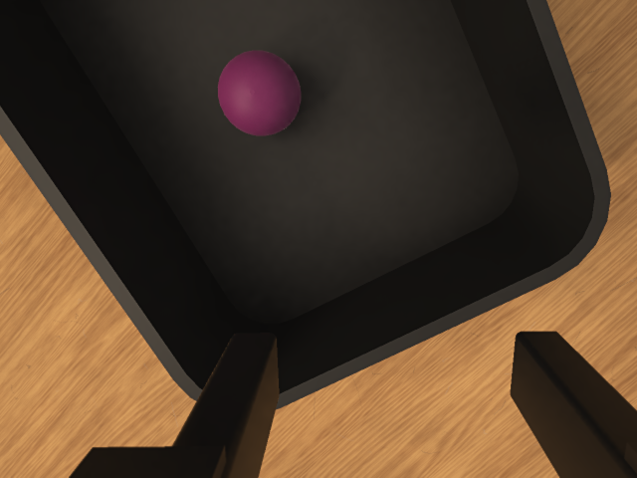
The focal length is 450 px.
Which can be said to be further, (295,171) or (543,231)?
(295,171)

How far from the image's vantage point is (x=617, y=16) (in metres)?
0.241

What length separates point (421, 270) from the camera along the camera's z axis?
0.259m

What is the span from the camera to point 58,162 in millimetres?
201

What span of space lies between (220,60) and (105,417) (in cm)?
25.2

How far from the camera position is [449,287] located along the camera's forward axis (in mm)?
222

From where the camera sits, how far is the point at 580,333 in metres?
0.291

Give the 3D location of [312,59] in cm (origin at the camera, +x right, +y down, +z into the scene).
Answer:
(-0.3, -10.1, 25.3)

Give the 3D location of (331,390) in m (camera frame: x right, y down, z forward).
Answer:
(0.010, 0.105, 0.311)

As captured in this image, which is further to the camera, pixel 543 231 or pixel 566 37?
pixel 566 37

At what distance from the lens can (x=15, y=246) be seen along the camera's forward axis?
0.295 m

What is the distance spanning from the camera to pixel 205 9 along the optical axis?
0.250 meters

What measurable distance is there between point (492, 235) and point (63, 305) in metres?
0.273

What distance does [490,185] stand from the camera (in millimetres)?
266

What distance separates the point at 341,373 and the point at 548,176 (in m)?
0.143

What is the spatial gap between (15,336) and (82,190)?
16.4 centimetres

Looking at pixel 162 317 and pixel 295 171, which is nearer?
pixel 162 317

